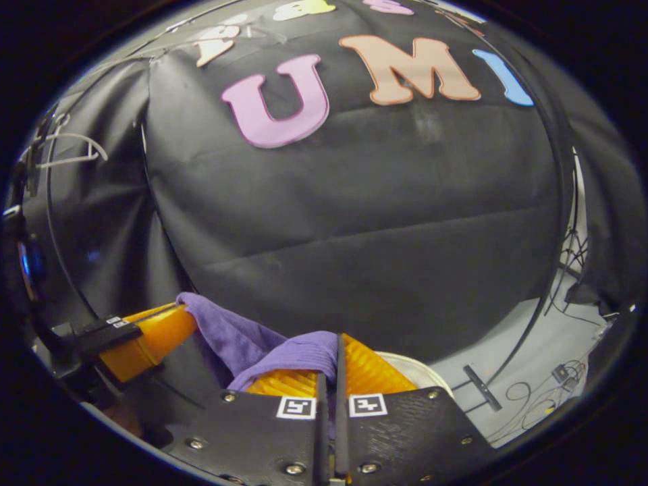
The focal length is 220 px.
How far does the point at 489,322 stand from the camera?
1.913 feet

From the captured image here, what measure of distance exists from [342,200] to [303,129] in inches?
9.05

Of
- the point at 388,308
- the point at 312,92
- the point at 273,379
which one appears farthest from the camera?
the point at 388,308

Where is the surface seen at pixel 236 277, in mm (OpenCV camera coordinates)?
(-256, 114, 587)

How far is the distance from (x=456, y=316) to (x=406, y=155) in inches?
22.87

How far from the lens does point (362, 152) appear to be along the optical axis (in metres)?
0.467

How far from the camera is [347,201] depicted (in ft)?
1.665

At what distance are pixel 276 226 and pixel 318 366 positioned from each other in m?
0.483

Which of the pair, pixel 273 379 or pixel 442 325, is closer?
pixel 273 379

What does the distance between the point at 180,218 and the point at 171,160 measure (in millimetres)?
202

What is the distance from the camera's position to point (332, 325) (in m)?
0.622

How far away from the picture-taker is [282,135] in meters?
0.481

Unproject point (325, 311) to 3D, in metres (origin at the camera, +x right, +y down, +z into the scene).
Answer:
(0.002, 0.228, 0.605)

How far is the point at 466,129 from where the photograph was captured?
38.8cm

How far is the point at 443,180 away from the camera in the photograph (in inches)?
17.72

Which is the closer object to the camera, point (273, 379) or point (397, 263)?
point (273, 379)

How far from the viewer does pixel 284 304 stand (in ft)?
1.992
